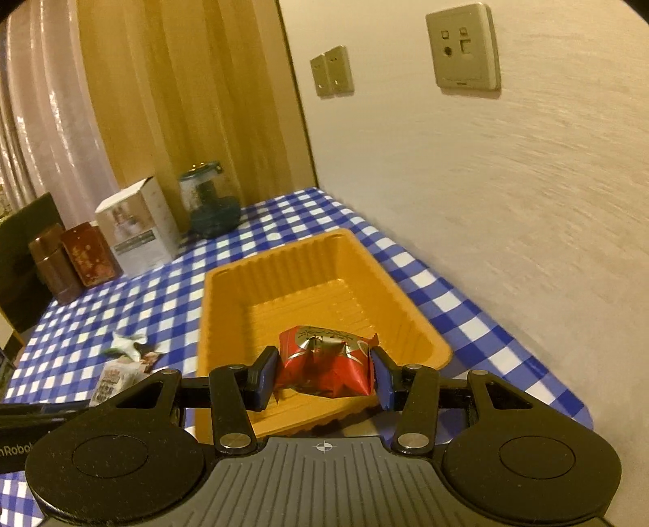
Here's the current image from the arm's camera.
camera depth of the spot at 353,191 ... 60.6 centimetres
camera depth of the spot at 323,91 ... 53.1 centimetres
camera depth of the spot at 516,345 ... 27.6 centimetres
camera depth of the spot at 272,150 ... 72.8 centimetres
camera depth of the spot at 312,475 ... 4.8 centimetres
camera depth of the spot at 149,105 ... 55.2 centimetres
